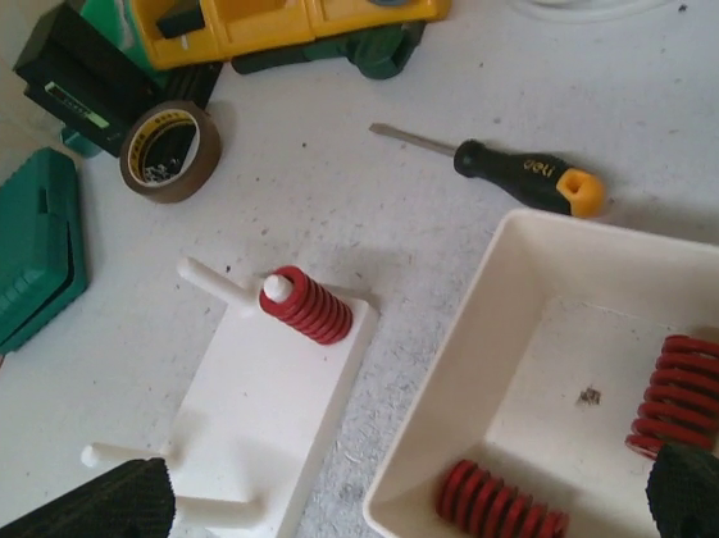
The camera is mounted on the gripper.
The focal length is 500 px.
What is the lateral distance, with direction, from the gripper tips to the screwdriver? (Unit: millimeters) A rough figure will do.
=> right 73 mm
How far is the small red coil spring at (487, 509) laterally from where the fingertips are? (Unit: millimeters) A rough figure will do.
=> right 37 mm
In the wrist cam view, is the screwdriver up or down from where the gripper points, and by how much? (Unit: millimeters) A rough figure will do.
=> up 13 mm
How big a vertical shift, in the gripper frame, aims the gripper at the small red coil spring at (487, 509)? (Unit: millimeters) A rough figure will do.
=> down 102 mm
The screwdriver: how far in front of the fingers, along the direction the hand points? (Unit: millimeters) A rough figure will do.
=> 199 mm
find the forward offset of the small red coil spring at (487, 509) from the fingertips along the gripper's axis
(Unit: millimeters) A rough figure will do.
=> 82 mm
